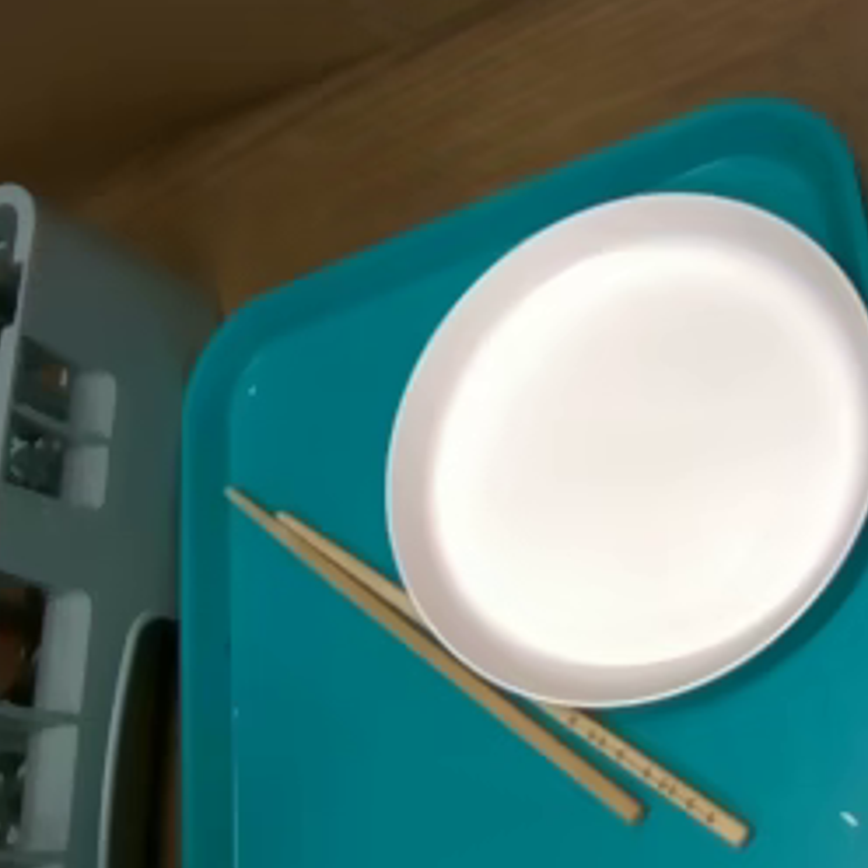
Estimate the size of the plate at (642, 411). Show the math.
Real size ~ 18.7 cm
Opposite edges: (515, 690), (756, 208)
Size in the image = sqrt((756 - 515)**2 + (690 - 208)**2) = 539 px
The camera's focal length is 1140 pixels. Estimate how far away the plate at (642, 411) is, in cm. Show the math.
Depth = focal length * real size / size in the image = 1140 * 18.7 / 539 = 39.6 cm
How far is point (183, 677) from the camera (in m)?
0.471
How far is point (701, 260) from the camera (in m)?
0.409
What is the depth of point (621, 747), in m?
0.385
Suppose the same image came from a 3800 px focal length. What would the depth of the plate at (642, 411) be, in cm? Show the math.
Depth = focal length * real size / size in the image = 3800 * 18.7 / 539 = 131.8 cm
